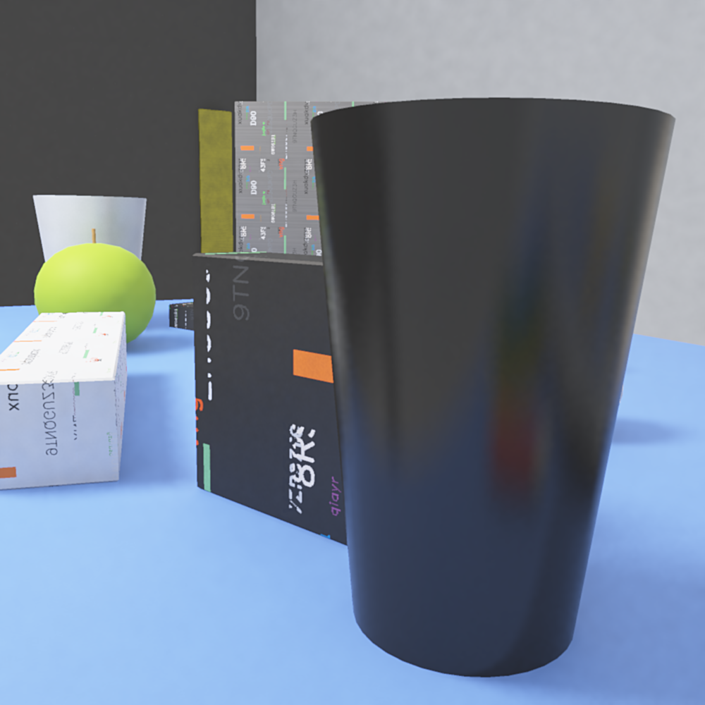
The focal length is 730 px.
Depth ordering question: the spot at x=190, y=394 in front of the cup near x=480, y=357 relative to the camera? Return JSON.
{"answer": false}

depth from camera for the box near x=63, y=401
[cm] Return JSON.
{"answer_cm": 25.1}

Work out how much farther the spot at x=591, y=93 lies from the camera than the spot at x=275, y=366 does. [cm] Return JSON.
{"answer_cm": 249.6}

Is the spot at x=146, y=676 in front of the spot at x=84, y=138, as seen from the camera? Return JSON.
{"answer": true}

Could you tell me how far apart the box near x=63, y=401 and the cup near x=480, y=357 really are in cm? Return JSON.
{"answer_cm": 17.0}

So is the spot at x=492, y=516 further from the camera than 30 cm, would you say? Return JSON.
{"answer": false}

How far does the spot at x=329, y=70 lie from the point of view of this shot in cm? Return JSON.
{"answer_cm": 343.5}

